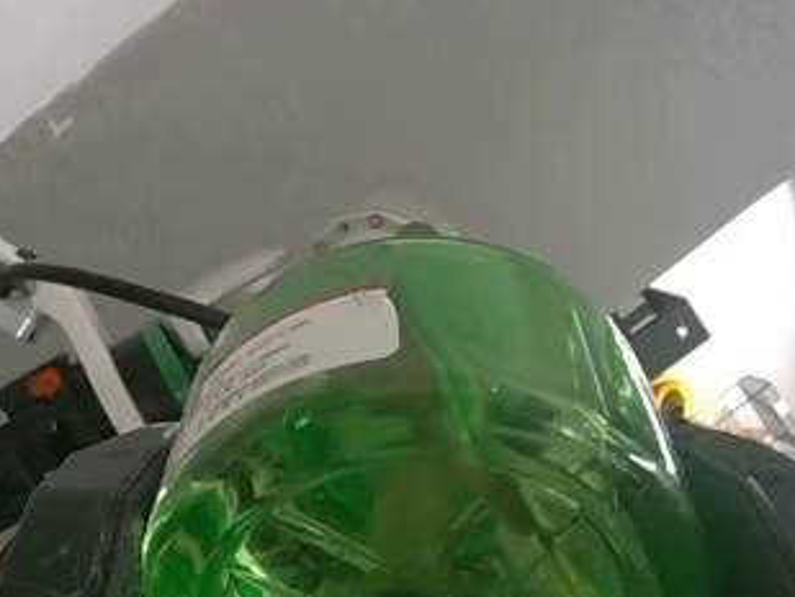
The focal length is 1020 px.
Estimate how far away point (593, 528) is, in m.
0.072
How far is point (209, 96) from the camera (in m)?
0.683
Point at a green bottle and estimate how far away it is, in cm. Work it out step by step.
Position in the image: (423, 572)
Endpoints: (150, 523), (695, 523)
Apparent size = 695 − 150 = 545 px
Real size ≈ 3.9 cm
Distance = focal length × real size / apparent size = 1020 × 3.9 / 545 = 7.3 cm
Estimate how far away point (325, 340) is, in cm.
7.7
